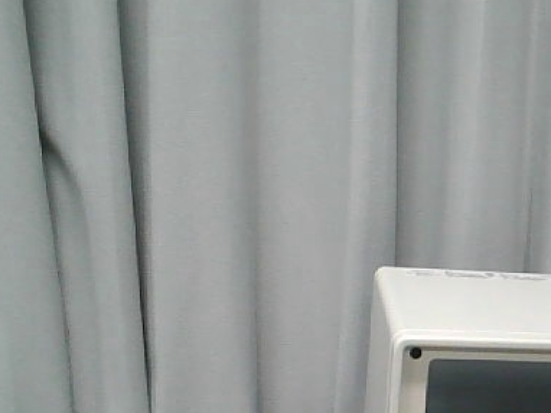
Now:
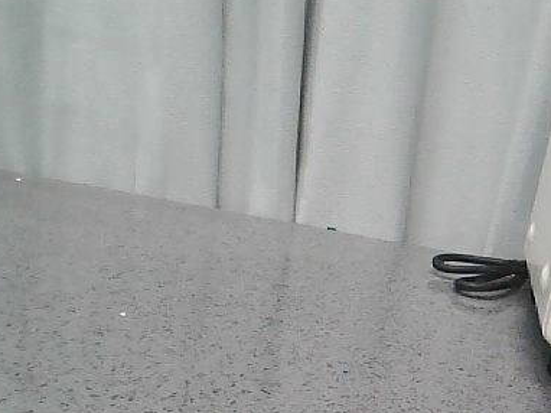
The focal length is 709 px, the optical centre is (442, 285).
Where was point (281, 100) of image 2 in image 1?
[125, 330]
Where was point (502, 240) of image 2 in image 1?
[347, 410]
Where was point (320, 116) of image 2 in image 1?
[164, 337]
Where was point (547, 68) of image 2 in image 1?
[361, 271]
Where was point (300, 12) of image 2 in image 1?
[132, 253]
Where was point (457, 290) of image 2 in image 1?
out of view
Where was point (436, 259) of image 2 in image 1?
out of view
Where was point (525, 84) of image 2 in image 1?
[345, 285]
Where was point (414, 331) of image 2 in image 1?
out of view
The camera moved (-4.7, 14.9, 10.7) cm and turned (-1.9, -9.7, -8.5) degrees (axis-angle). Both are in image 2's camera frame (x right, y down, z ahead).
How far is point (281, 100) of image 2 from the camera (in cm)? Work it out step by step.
Same point in image 1: (125, 330)
Lens distortion: small
Corrected for the turn = (125, 330) rotated by (1.9, 9.7, 8.5) degrees = (259, 269)
Shift in y = 269 - 100 = 169 px
Pixels from centre = 269 - 285 = -16 px
Depth = (focal length × move down - pixels from centre × move ahead) / shift = (709 × 14.9 - (-16) × 10.7) / 169 = (10564.1 - (-171.2)) / 169 = 10735.3 / 169 = 63.5 cm
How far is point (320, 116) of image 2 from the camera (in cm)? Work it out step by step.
Same point in image 1: (164, 337)
Lens distortion: small
Corrected for the turn = (164, 337) rotated by (1.9, 9.7, 8.5) degrees = (292, 281)
Shift in y = 281 - 116 = 165 px
Pixels from centre = 281 - 285 = -4 px
Depth = (focal length × move down - pixels from centre × move ahead) / shift = (709 × 14.9 - (-4) × 10.7) / 165 = (10564.1 - (-42.8)) / 165 = 10606.9 / 165 = 64.3 cm
